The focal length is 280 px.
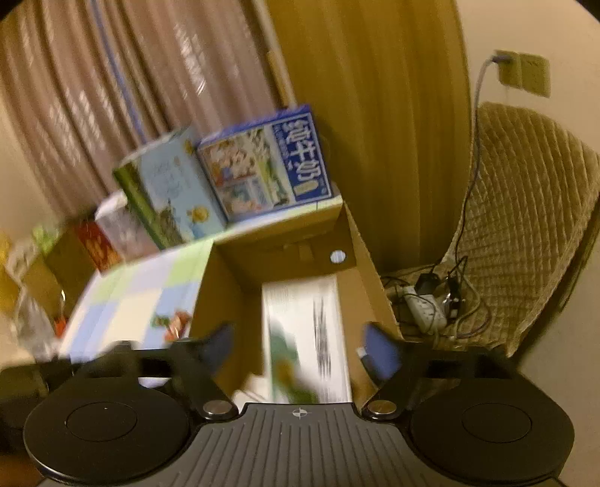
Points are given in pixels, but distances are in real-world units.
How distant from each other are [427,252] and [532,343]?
500mm

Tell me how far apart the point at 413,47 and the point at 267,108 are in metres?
0.94

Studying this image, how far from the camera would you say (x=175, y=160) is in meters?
0.55

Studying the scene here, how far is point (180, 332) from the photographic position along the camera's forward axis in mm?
461

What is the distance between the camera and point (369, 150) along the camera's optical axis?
69.1 centimetres

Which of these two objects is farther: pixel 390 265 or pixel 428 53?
pixel 390 265

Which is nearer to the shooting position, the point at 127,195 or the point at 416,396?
the point at 416,396

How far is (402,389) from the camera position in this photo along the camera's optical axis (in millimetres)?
64

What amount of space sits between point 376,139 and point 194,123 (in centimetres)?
109.1

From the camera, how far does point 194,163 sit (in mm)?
571

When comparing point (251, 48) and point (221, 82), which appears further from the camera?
point (221, 82)

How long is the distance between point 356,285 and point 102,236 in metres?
0.69

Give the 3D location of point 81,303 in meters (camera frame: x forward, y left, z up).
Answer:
(0.638, 0.645, -0.130)

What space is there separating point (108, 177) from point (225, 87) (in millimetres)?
885

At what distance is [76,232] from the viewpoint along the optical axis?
616 millimetres

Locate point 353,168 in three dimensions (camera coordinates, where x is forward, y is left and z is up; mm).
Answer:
(722, -144, 246)

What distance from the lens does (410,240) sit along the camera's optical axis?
0.90 metres

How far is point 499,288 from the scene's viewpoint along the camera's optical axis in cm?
59.5

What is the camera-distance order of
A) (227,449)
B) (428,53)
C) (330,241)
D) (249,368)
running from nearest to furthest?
1. (227,449)
2. (249,368)
3. (330,241)
4. (428,53)

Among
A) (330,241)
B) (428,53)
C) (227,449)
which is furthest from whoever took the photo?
(428,53)

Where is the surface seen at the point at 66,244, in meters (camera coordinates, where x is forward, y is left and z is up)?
(1.091, 1.222, 0.075)

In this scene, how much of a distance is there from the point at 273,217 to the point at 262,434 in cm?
63.9

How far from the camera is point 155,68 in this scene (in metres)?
1.06
